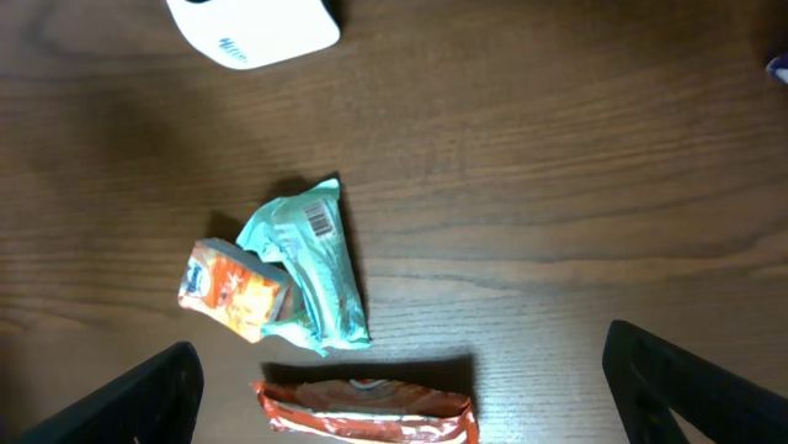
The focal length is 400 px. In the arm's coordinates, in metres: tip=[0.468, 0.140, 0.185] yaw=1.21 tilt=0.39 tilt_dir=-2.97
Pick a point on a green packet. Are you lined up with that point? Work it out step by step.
Green packet: at (293, 233)
Spot straight below the gripper: (447, 245)
Gap right in the picture ≈ -0.097 m
Gap up in the picture ≈ 0.010 m
Picture right, in the arm's axes = (cos(yaw), sin(yaw)) = (cos(1.21), sin(1.21)) = (0.353, 0.936)
Picture up, in the arm's axes = (-sin(yaw), cos(yaw)) = (-0.936, 0.353)
Move = gap right * picture right + gap up * picture up = -0.097 * (0.353, 0.936) + 0.010 * (-0.936, 0.353) = (-0.044, -0.087) m
Goal = tip + move = (0.468, 0.140) + (-0.044, -0.087) = (0.424, 0.053) m
Length of the move = sqrt((-0.044)^2 + (-0.087)^2) = 0.097 m
Lined up (within 0.02 m)? 0.097 >= 0.02, so no
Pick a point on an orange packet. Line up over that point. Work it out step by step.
Orange packet: at (234, 287)
Spot straight below the gripper: (447, 245)
Gap right in the picture ≈ -0.148 m
Gap up in the picture ≈ -0.031 m
Picture right, in the arm's axes = (cos(yaw), sin(yaw)) = (cos(1.21), sin(1.21)) = (0.353, 0.936)
Picture up, in the arm's axes = (-sin(yaw), cos(yaw)) = (-0.936, 0.353)
Move = gap right * picture right + gap up * picture up = -0.148 * (0.353, 0.936) + (-0.031) * (-0.936, 0.353) = (-0.023, -0.149) m
Goal = tip + move = (0.468, 0.140) + (-0.023, -0.149) = (0.445, -0.009) m
Length of the move = sqrt((-0.023)^2 + (-0.149)^2) = 0.151 m
Lined up already (within 0.02 m)? 0.151 >= 0.02, so no
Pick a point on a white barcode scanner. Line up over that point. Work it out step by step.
White barcode scanner: at (250, 32)
Spot straight below the gripper: (447, 245)
Gap right in the picture ≈ -0.120 m
Gap up in the picture ≈ 0.136 m
Picture right, in the arm's axes = (cos(yaw), sin(yaw)) = (cos(1.21), sin(1.21)) = (0.353, 0.936)
Picture up, in the arm's axes = (-sin(yaw), cos(yaw)) = (-0.936, 0.353)
Move = gap right * picture right + gap up * picture up = -0.120 * (0.353, 0.936) + 0.136 * (-0.936, 0.353) = (-0.170, -0.064) m
Goal = tip + move = (0.468, 0.140) + (-0.170, -0.064) = (0.298, 0.076) m
Length of the move = sqrt((-0.170)^2 + (-0.064)^2) = 0.182 m
Lined up already (within 0.02 m)? 0.182 >= 0.02, so no
